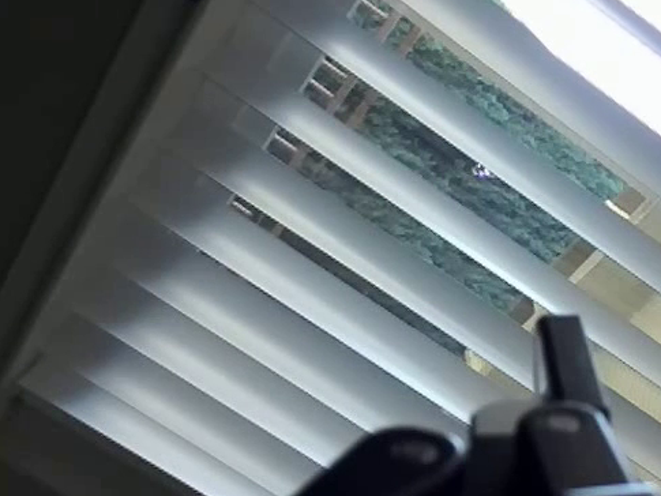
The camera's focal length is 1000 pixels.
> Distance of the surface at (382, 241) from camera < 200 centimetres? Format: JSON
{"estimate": true}
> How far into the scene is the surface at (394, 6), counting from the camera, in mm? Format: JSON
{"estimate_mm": 823}
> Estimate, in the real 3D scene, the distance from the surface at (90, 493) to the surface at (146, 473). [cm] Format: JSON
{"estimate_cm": 7.7}
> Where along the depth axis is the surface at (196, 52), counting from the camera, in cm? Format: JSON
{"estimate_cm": 82.9}
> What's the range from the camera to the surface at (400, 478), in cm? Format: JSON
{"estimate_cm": 11.3}
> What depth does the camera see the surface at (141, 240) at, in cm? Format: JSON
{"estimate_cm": 102.6}
